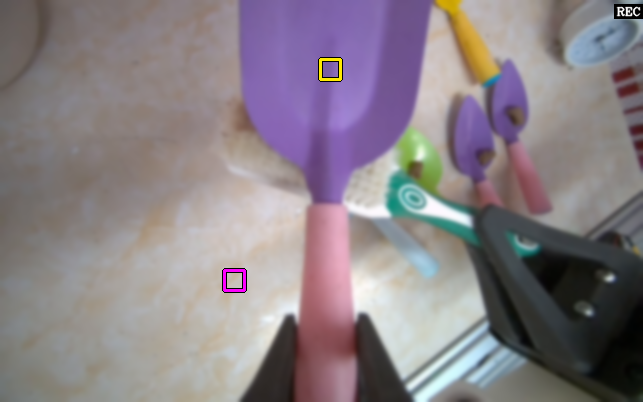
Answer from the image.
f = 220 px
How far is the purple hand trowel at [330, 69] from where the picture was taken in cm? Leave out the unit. 10.0
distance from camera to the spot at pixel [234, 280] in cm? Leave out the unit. 24.8
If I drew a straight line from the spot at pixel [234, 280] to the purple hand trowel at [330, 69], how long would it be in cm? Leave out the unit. 22.6
